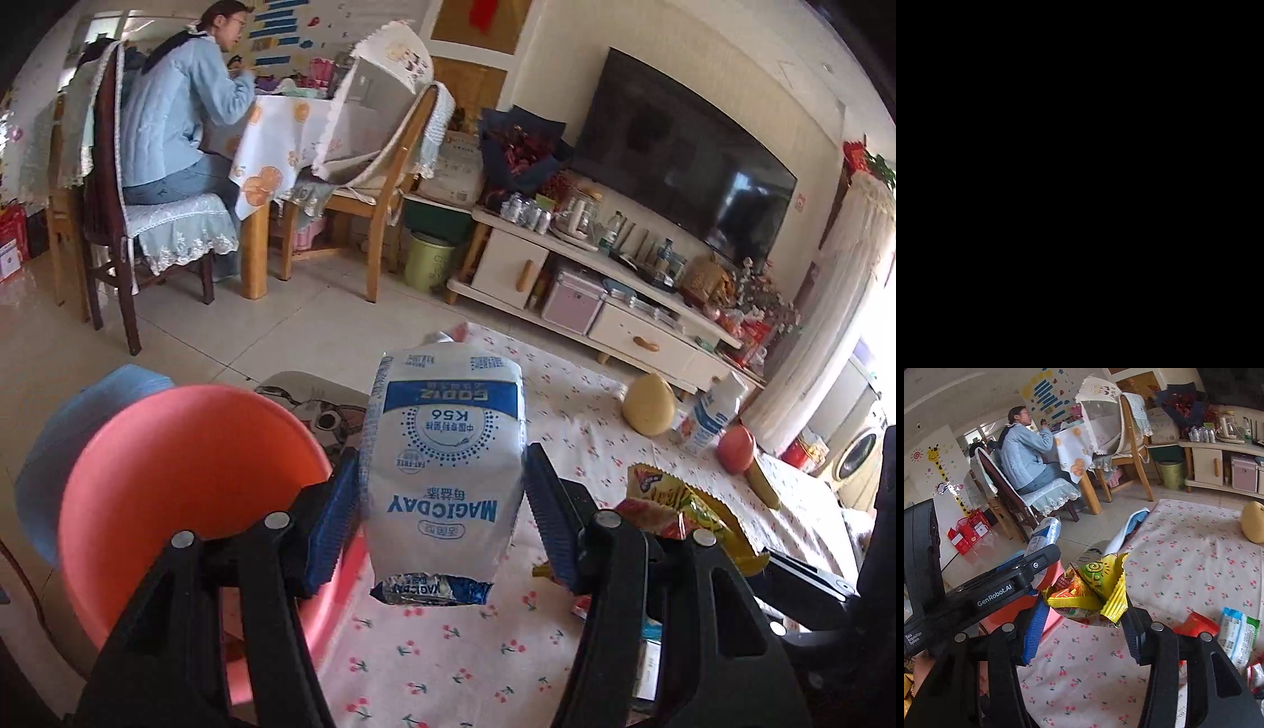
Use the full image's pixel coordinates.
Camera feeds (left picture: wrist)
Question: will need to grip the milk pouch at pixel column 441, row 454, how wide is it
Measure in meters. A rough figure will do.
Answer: 0.05 m

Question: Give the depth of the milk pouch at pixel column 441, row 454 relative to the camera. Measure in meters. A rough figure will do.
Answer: 0.11 m

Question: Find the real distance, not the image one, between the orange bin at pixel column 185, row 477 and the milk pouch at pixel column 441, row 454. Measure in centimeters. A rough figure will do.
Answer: 27 cm

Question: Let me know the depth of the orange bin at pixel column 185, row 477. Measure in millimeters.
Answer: 234 mm

